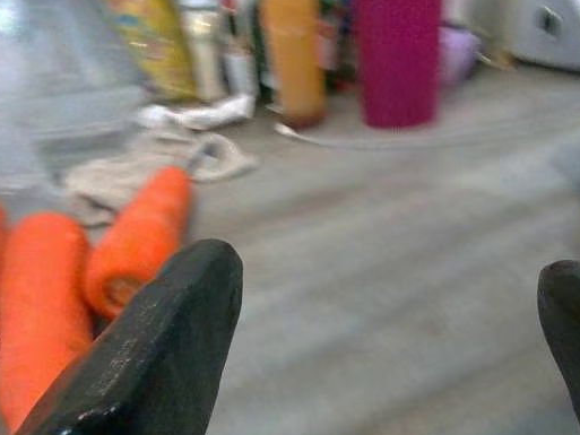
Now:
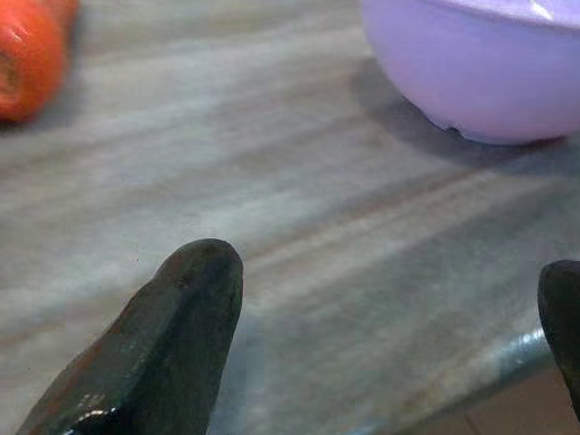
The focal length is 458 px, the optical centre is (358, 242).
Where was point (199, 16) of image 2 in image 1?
[285, 194]
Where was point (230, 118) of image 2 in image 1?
[306, 303]
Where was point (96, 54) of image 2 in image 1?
hidden
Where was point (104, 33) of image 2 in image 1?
[211, 221]
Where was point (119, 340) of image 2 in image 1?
on the gripper
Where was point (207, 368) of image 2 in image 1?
on the gripper
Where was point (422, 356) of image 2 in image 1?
out of view
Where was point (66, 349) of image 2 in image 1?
out of view
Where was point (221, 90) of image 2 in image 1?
[299, 274]
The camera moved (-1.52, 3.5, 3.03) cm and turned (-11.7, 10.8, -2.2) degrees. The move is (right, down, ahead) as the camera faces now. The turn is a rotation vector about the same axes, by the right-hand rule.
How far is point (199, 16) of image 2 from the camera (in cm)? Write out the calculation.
Same point in image 1: (285, 194)
Lens distortion: small
With the camera's turn undone = (285, 194) rotated by (11.7, -10.8, 2.2) degrees = (191, 86)
Shift in y = 86 − 16 = 70 px
Pixels from centre = 86 − 242 = -156 px
Depth = (focal length × move down − pixels from centre × move ahead) ÷ shift = (458 × 3.5 − (-156) × 3.03) ÷ 70 = (1603 − (-472.68)) ÷ 70 = 2075.68 ÷ 70 = 29.7 cm
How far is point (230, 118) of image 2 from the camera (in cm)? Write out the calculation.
Same point in image 1: (306, 303)
Lens distortion: small
With the camera's turn undone = (306, 303) rotated by (11.7, -10.8, 2.2) degrees = (215, 206)
Shift in y = 206 − 118 = 88 px
Pixels from centre = 206 − 242 = -36 px
Depth = (focal length × move down − pixels from centre × move ahead) ÷ shift = (458 × 3.5 − (-36) × 3.03) ÷ 88 = (1603 − (-109.08)) ÷ 88 = 1712.08 ÷ 88 = 19.5 cm
